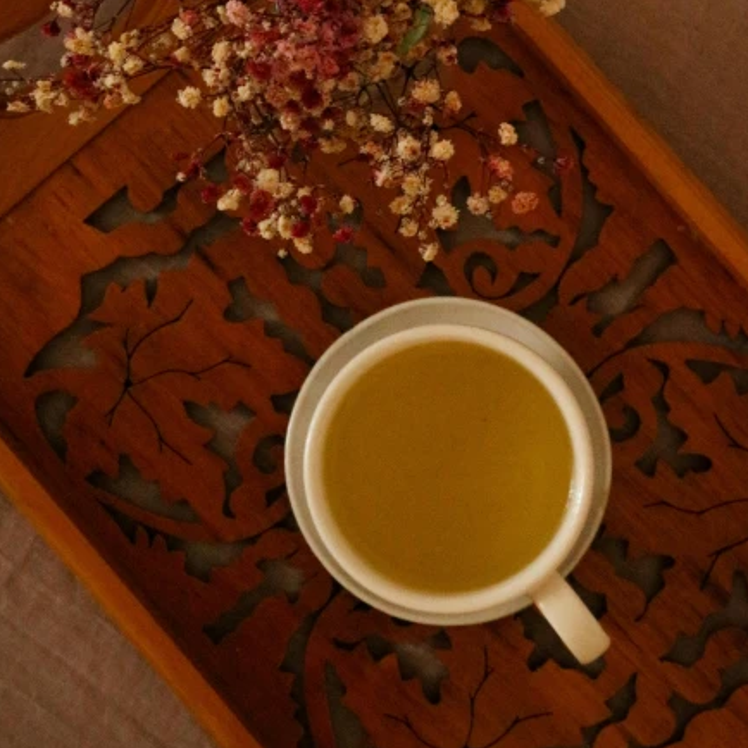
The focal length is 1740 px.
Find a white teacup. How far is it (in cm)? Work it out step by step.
Position in the image: (505, 590)
Endpoints: (343, 366), (598, 655)
Span in the image = √((598 − 343)² + (655 − 366)²) = 385 px
True span ≈ 13.9 cm
Depth = focal length × true span / span in the image = 1740 × 13.9 / 385 = 62.8 cm
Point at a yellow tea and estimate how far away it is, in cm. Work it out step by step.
Position in the image: (447, 466)
Endpoints: (428, 343), (467, 590)
Span in the image = √((467 − 428)² + (590 − 343)²) = 250 px
True span ≈ 9.2 cm
Depth = focal length × true span / span in the image = 1740 × 9.2 / 250 = 64.0 cm
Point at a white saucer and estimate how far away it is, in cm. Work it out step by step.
Position in the image: (402, 324)
Endpoints: (288, 483), (581, 373)
Span in the image = √((581 − 288)² + (483 − 373)²) = 313 px
True span ≈ 11.8 cm
Depth = focal length × true span / span in the image = 1740 × 11.8 / 313 = 65.6 cm
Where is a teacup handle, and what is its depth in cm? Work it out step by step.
Position in the image: (571, 619)
Endpoints: (543, 581), (598, 655)
Span in the image = √((598 − 543)² + (655 − 581)²) = 92 px
True span ≈ 3.2 cm
Depth = focal length × true span / span in the image = 1740 × 3.2 / 92 = 60.5 cm
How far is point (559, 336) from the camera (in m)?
0.67
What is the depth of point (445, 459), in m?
0.64
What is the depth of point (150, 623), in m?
0.63
